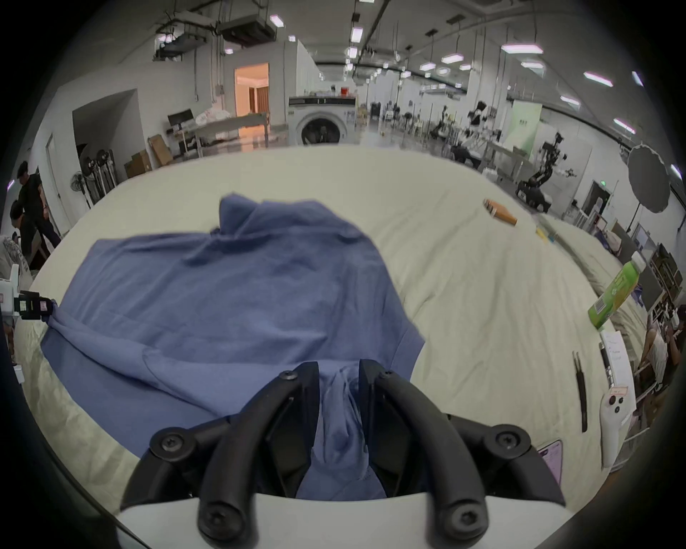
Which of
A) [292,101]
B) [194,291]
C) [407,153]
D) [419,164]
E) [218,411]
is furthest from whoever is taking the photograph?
[292,101]

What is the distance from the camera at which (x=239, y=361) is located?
15.3 centimetres

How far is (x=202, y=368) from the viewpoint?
0.141 meters

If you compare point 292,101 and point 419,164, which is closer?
point 419,164

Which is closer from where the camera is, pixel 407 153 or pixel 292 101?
pixel 407 153

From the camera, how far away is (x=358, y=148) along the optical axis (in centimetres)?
70.5

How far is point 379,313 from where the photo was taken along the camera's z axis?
17.2 centimetres

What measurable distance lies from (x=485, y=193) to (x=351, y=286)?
601mm

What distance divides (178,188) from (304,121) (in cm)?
148.7

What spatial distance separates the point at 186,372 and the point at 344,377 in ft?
0.475

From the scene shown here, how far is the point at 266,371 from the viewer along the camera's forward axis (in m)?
0.148

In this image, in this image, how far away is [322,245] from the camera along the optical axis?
0.238 m

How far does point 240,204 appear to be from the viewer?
0.787ft

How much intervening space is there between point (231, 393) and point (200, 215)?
1.089ft

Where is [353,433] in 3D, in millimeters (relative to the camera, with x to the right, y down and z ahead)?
(7, 114, 118)

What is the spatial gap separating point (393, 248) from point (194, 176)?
661mm

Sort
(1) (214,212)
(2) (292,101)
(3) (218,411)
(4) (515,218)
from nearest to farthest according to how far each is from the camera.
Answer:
(3) (218,411) → (1) (214,212) → (4) (515,218) → (2) (292,101)

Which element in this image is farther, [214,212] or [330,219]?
[214,212]

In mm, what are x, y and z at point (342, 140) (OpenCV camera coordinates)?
(-10, -1224, 1593)

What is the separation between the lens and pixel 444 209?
14.55 inches

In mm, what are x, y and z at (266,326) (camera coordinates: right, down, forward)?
(-72, 48, 177)

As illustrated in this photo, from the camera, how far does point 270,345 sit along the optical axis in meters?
0.164

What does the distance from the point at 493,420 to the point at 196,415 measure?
25.7 cm
